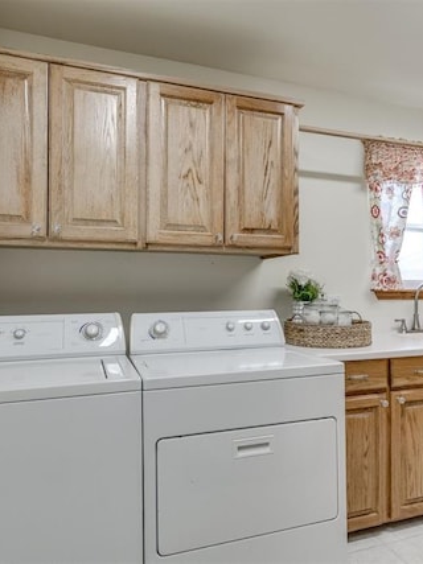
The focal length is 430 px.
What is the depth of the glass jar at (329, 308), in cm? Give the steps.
Opposite edges: (326, 295), (326, 324)
Actual size: about 15.8 cm
Size in the image = 324 - 295 = 29 px
Depth = focal length * actual size / size in the image = 430 * 15.8 / 29 = 234.3 cm
